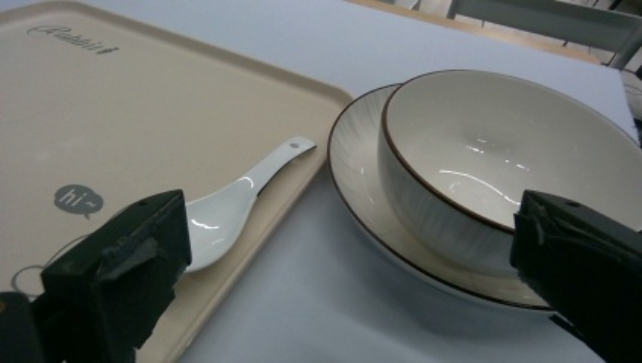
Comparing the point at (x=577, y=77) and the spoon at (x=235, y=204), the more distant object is the point at (x=577, y=77).
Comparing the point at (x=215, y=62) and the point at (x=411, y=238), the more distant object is the point at (x=215, y=62).
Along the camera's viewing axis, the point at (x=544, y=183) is 16 cm out.
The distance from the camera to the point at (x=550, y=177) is 16 cm.
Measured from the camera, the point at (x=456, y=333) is 16 cm away.
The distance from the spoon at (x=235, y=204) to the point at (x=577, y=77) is 38 cm.
